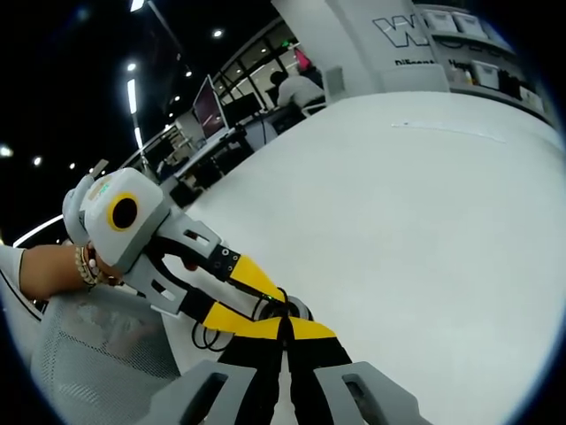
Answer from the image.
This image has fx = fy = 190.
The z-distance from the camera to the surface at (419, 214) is 15.9 cm.
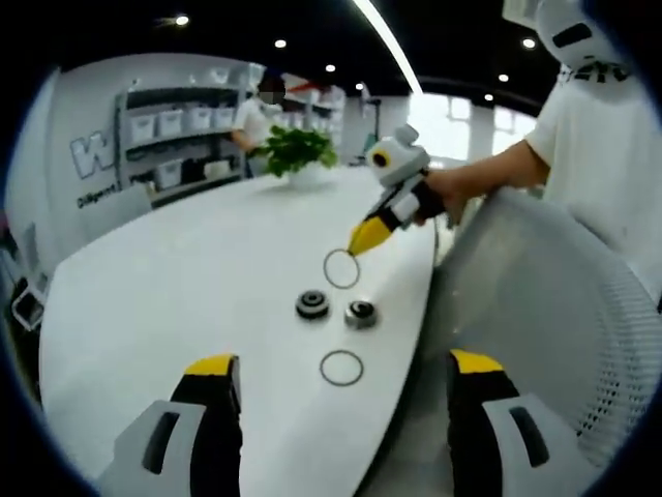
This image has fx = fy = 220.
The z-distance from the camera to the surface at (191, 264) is 37.4 cm.
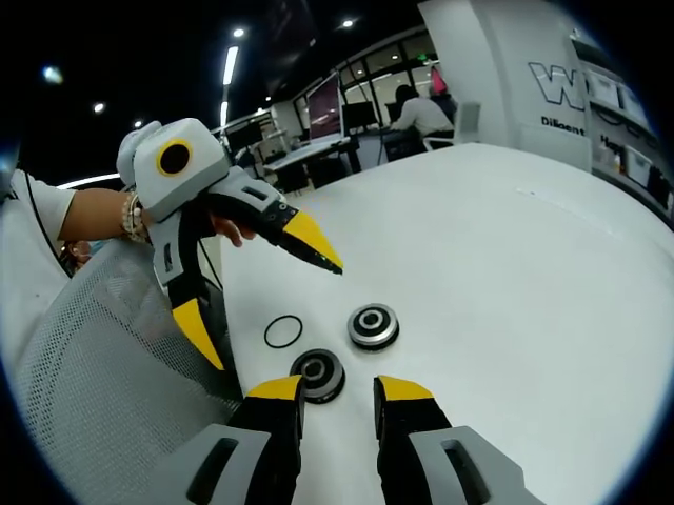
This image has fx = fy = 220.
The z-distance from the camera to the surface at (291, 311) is 24.3 cm.
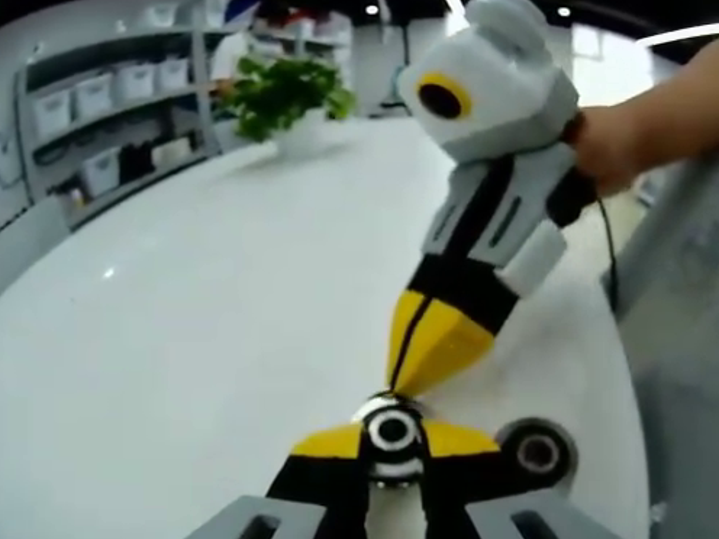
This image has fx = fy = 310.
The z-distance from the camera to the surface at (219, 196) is 56.0 cm.
